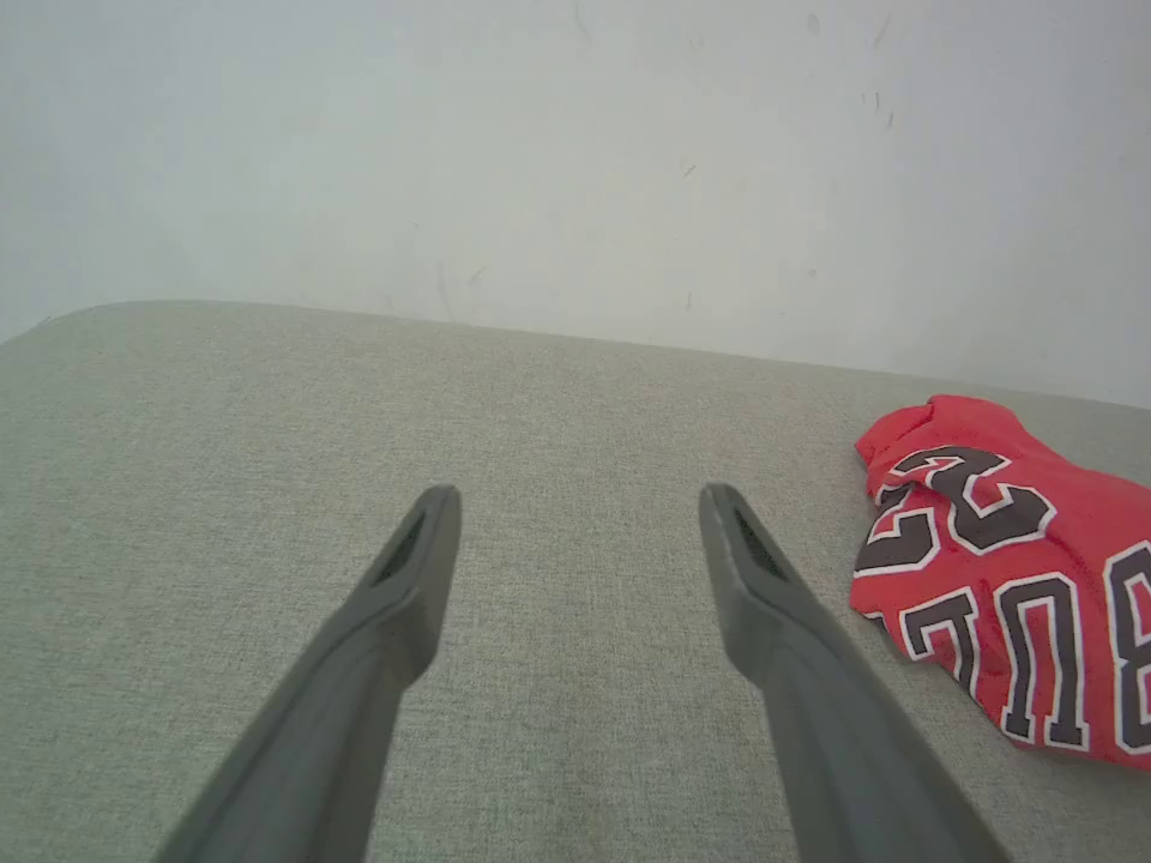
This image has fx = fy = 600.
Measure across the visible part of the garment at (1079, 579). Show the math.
Physical size ~ 10.8 cm
Endpoints: (1002, 732), (1129, 482)
Apparent size = sqrt((1129 - 1002)**2 + (732 - 482)**2) = 280 px
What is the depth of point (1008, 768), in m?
0.21
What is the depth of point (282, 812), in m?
0.05
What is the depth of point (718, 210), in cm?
60.2
